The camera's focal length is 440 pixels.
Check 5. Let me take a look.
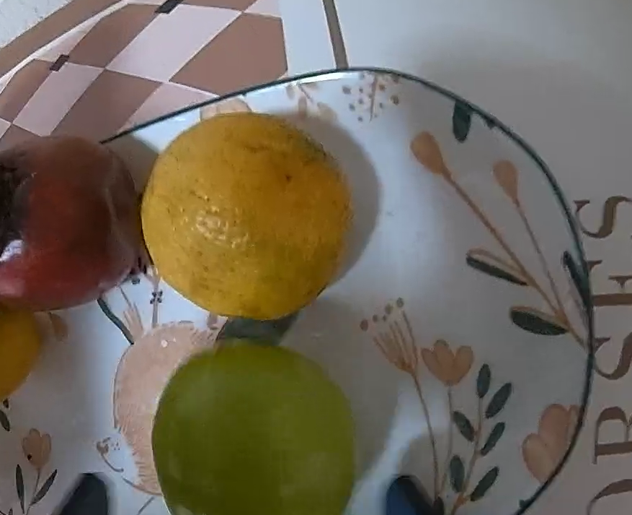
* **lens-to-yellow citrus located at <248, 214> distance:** 101 mm.
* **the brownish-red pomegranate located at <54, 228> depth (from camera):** 117 mm.
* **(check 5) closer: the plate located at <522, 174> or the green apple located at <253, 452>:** The green apple.
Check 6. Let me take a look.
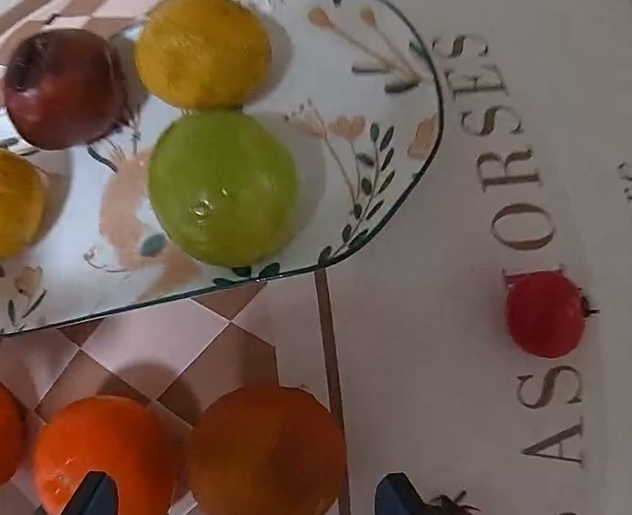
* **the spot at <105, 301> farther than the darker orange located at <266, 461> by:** 53 mm.
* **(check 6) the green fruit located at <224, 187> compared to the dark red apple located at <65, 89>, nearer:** The green fruit.
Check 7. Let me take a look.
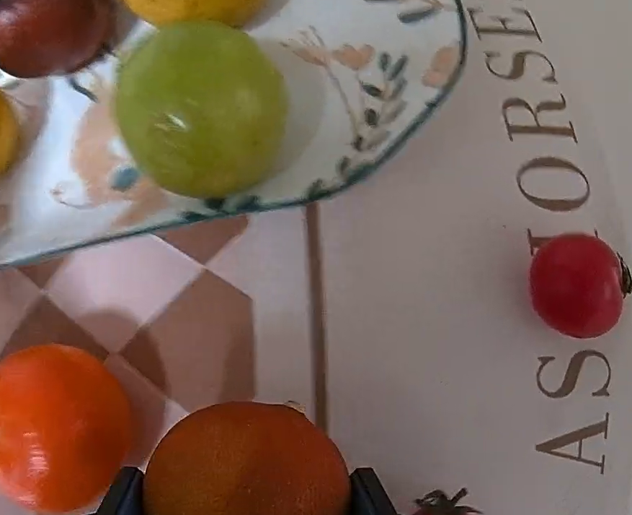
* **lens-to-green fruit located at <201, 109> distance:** 113 mm.
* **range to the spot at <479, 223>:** 144 mm.
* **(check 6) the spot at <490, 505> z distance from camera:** 147 mm.
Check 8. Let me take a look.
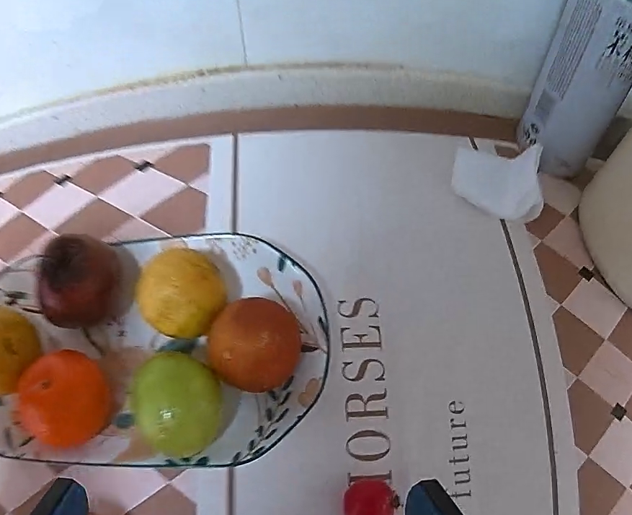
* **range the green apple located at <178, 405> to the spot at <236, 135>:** 268 mm.
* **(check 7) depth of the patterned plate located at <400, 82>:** 142 mm.
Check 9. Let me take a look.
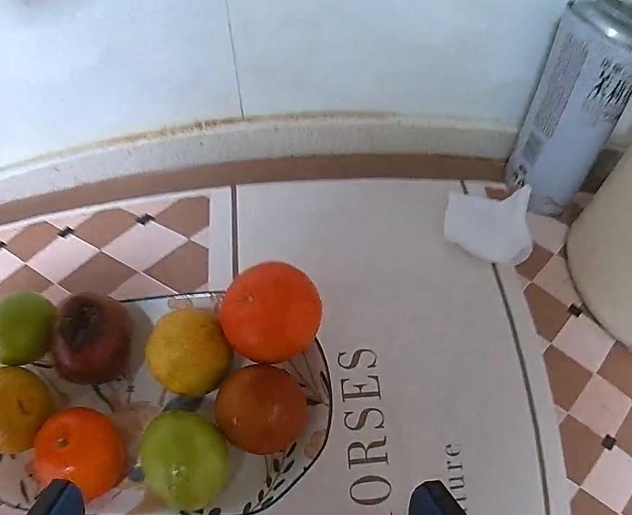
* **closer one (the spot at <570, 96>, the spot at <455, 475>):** The spot at <455, 475>.
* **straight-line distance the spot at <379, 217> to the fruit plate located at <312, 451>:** 222 mm.
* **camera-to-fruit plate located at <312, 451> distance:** 256 mm.
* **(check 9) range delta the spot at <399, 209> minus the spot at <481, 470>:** 134 mm.
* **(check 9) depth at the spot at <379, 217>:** 404 mm.
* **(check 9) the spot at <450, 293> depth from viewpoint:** 362 mm.
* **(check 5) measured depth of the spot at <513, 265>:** 120 mm.
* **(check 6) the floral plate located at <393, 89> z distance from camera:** 180 mm.
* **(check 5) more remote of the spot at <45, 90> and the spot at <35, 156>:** The spot at <45, 90>.
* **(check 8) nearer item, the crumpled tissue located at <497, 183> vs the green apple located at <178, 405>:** The green apple.
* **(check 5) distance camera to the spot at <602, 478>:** 111 mm.
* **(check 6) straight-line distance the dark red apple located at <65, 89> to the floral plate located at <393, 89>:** 141 mm.
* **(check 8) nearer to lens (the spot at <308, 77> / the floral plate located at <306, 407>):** The floral plate located at <306, 407>.
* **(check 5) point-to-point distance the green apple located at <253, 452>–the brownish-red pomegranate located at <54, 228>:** 88 mm.
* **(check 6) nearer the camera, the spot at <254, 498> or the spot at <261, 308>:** The spot at <254, 498>.
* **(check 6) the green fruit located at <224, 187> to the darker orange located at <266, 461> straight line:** 87 mm.
